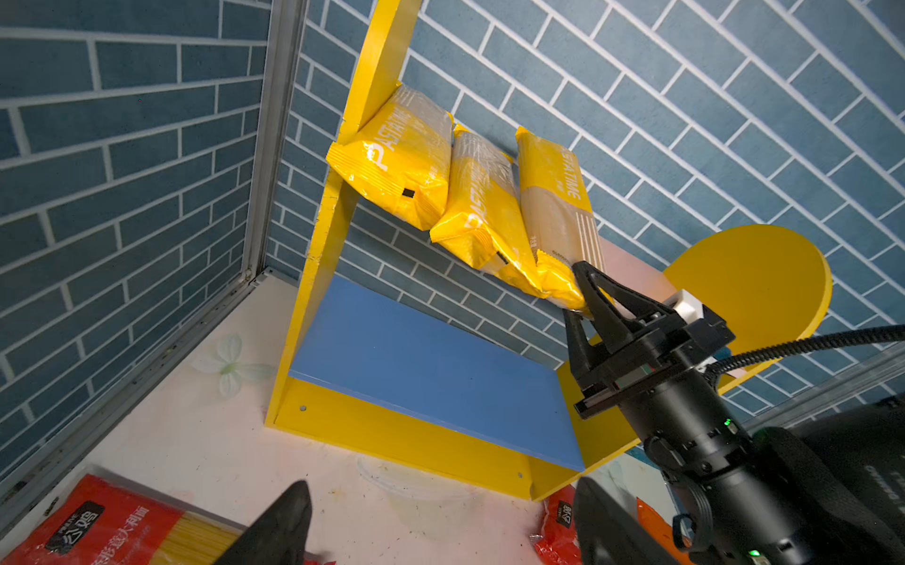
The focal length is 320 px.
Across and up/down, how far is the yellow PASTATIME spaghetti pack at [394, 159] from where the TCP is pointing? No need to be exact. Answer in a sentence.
For a straight-on approach to the yellow PASTATIME spaghetti pack at [394, 159], shift the end effector 1 inch left and 3 inches up.
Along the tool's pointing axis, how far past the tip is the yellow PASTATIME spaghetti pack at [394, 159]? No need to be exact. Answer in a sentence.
Depth-wise, along the approach, the yellow PASTATIME spaghetti pack at [394, 159] lies in front of the fingers by 7 inches.
